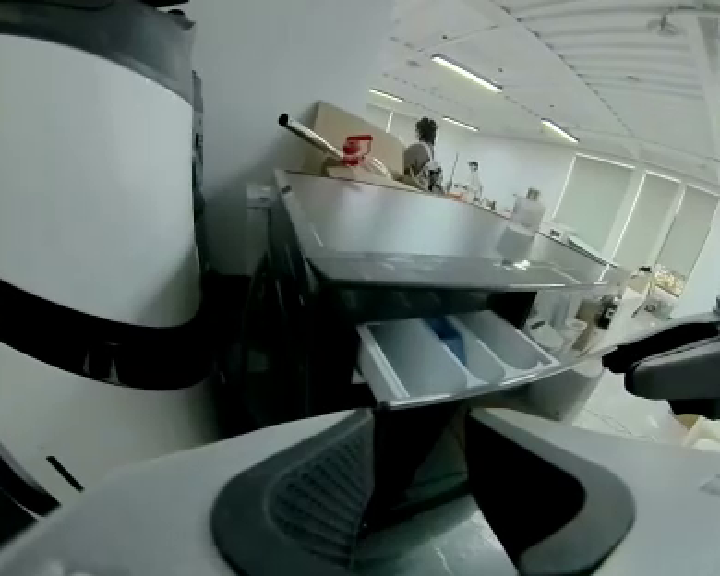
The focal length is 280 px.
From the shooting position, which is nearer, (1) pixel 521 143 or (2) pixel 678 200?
(2) pixel 678 200

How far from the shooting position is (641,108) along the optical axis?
2.039 metres

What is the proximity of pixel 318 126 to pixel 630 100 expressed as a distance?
3992mm

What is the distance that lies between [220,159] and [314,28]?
2.723 ft

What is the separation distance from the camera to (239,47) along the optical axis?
1074 millimetres

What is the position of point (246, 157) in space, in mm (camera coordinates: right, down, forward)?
(-626, -679, 1407)

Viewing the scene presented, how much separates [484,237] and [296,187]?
31.1 centimetres

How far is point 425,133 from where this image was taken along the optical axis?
2.531 metres

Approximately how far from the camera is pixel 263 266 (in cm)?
72.4

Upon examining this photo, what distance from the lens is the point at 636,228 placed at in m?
3.784

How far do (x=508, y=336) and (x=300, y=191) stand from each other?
0.363 m

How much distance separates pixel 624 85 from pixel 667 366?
4104 mm

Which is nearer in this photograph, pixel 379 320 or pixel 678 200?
pixel 379 320

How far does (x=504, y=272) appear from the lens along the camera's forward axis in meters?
0.250

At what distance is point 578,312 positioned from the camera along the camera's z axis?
30.3cm

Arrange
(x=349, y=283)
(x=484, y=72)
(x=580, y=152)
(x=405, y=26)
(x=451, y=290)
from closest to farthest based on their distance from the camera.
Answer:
(x=349, y=283) → (x=451, y=290) → (x=405, y=26) → (x=484, y=72) → (x=580, y=152)

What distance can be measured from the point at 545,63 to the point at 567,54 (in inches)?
15.89

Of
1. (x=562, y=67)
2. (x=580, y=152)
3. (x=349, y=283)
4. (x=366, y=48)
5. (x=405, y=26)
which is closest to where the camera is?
(x=349, y=283)

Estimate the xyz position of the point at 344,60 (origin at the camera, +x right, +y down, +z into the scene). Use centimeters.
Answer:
(-14.1, -123.0, 127.5)

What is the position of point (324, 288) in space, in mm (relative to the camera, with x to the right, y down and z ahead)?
(-22, 1, 176)

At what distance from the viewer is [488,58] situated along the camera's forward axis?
2802 mm

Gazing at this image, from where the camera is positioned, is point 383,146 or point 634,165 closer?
point 383,146

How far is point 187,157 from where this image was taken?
36.6cm
